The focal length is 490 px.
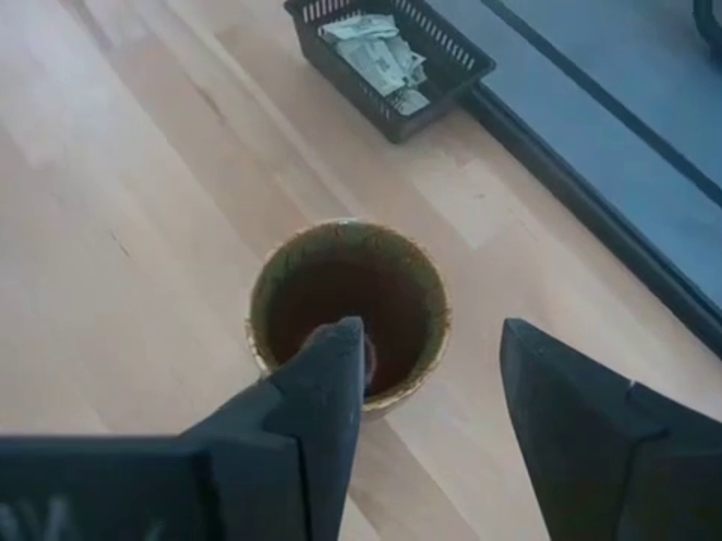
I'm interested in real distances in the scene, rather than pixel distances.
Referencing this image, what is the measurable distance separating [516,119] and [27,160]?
1.312 feet

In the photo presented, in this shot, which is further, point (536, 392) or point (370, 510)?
point (370, 510)

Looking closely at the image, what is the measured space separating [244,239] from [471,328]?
18.3cm

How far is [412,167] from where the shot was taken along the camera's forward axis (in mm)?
417

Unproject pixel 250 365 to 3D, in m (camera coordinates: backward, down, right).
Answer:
(-0.332, 0.064, -0.074)

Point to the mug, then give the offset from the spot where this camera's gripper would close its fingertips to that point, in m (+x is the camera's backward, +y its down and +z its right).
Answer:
(351, 307), offset (-0.209, 0.006, -0.021)

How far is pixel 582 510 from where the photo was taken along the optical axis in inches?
2.83

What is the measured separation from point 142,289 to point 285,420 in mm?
315

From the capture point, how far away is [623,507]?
0.062 m

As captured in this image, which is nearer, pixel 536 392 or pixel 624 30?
pixel 536 392

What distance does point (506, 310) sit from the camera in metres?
0.370

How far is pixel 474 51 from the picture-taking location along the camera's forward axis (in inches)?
16.41

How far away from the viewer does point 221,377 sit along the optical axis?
327 millimetres

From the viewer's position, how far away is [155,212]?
0.372m

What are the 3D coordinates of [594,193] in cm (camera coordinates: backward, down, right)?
(-40.8, -6.7, 20.1)

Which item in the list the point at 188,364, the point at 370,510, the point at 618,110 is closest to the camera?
the point at 370,510

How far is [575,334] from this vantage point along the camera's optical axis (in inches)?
14.47

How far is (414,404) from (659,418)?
0.279m
